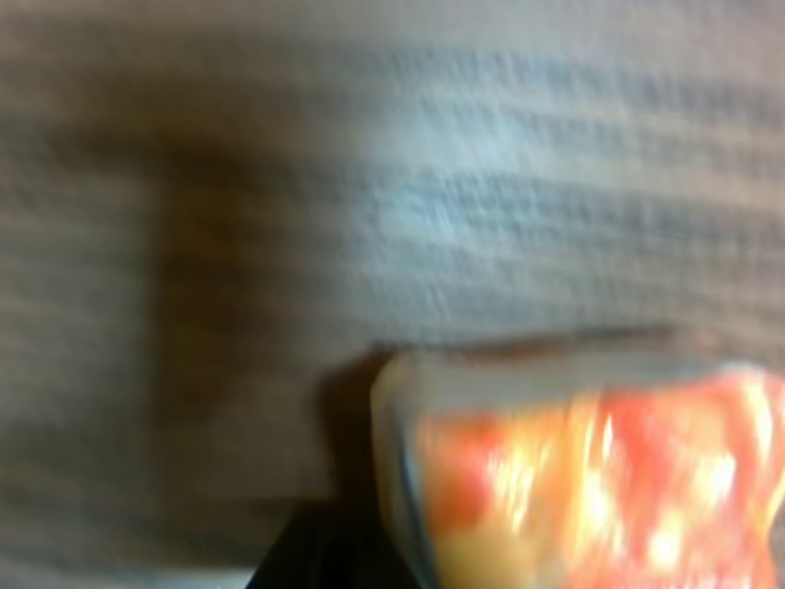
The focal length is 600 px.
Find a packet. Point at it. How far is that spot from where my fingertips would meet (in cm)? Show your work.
Where the fingertips would meet: pixel (330, 541), depth ~ 9.5 cm
Packet: pixel (586, 468), depth ~ 7.7 cm
Forward = object depth - fingertip depth = 7.7 - 9.5 = -1.8 cm
Right of the fingertips ~ 3.3 cm
Down from the fingertips ~ -1.6 cm
Distance = sqrt(forward**2 + right**2 + down**2) = sqrt((-1.8)**2 + 3.3**2 + (-1.6)**2) = 4.1 cm
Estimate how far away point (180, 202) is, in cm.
8.8
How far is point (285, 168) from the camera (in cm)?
8.9
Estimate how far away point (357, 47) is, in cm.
8.7
